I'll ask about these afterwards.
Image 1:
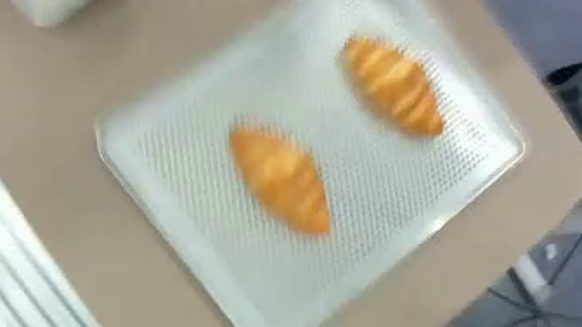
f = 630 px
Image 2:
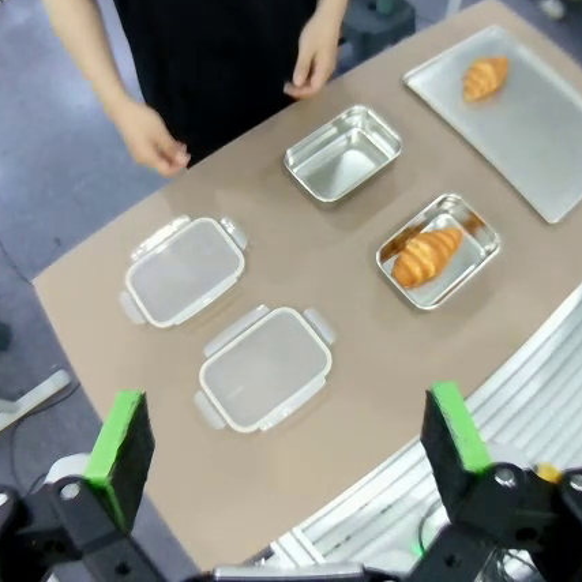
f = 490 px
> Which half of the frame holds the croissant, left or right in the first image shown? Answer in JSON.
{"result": "right"}
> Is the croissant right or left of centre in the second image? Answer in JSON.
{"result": "right"}
